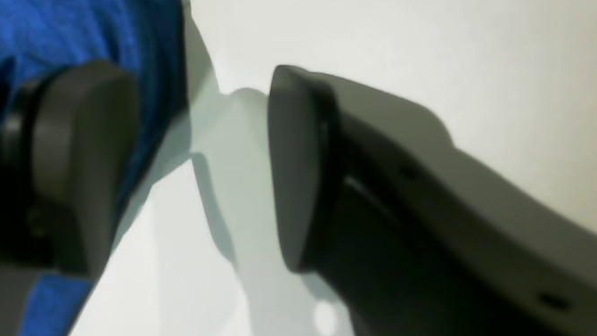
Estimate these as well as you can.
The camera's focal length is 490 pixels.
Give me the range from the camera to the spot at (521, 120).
11.5 cm or so.
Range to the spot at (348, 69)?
Roughly 13.5 cm from the viewpoint.
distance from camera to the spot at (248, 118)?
The depth is 15.0 cm.
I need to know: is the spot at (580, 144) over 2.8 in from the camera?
yep
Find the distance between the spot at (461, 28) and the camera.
About 12.0 cm.
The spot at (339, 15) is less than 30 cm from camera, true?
yep
